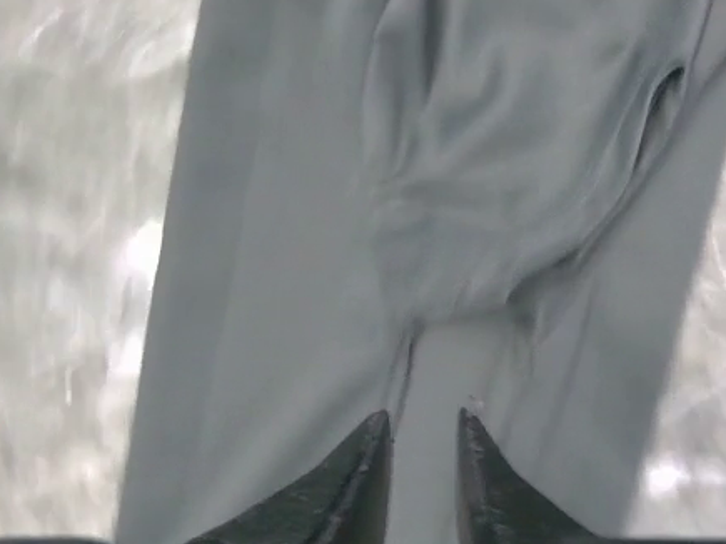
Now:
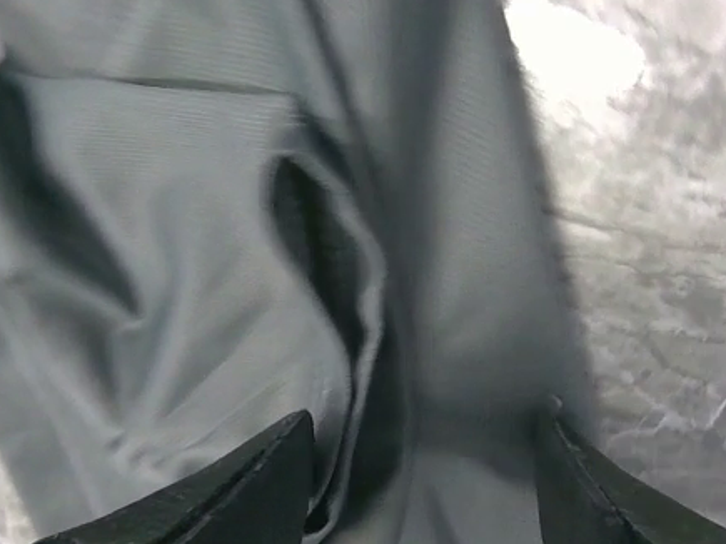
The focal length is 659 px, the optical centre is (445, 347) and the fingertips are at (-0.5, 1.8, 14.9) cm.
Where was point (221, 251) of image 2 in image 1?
[544, 79]
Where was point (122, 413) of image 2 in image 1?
[397, 161]
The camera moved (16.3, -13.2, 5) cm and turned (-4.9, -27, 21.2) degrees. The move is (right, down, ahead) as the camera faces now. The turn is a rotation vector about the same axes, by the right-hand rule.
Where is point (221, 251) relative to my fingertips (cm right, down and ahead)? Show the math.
Same point in image 1: (544, 79)
Lens distortion: small
Without the rotation = (544, 79) rotated by (4.9, 27, -21.2) degrees = (768, -128)
Shift in x = 768 - 221 = 547 px
Pixels from centre = 768 - 445 = 323 px
Depth = (focal length × move right - pixels from centre × move ahead) / shift = (659 × 16.3 - 323 × 5) / 547 = (10741.7 - 1615) / 547 = 9126.7 / 547 = 16.7 cm
Right of the camera = (x - centre x) × depth / focal length = (221 - 445) × 16.7 / 659 = -5.7 cm
Down from the camera = (y - centre y) × depth / focal length = (251 - 347) × 16.7 / 659 = -2.4 cm
From the fingertips = (right, down, depth) - fingertips = (-5.7, -2.4, 16.7) - (-0.5, 1.8, 14.9) = (-5.2, -4.2, 1.8) cm
Would closing now pinch that exact spot? no
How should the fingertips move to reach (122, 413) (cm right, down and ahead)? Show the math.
Same point in image 1: (397, 161)
Lens distortion: small
Without the rotation = (397, 161) rotated by (4.9, 27, -21.2) degrees = (633, 59)
Shift in x = 633 - 122 = 511 px
Pixels from centre = 633 - 445 = 188 px
Depth = (focal length × move right - pixels from centre × move ahead) / shift = (659 × 16.3 - 188 × 5) / 511 = (10741.7 - 940) / 511 = 9801.7 / 511 = 19.2 cm
Right of the camera = (x - centre x) × depth / focal length = (122 - 445) × 19.2 / 659 = -9.4 cm
Down from the camera = (y - centre y) × depth / focal length = (413 - 347) × 19.2 / 659 = 1.9 cm
From the fingertips = (right, down, depth) - fingertips = (-9.4, 1.9, 19.2) - (-0.5, 1.8, 14.9) = (-8.9, 0.1, 4.3) cm
Would closing now pinch that exact spot? no
